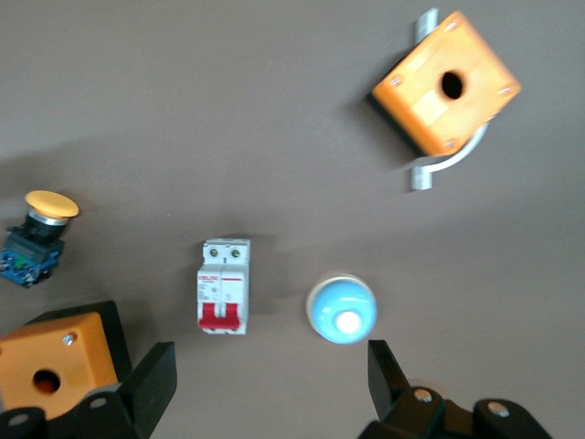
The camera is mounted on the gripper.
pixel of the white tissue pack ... No white tissue pack in view.
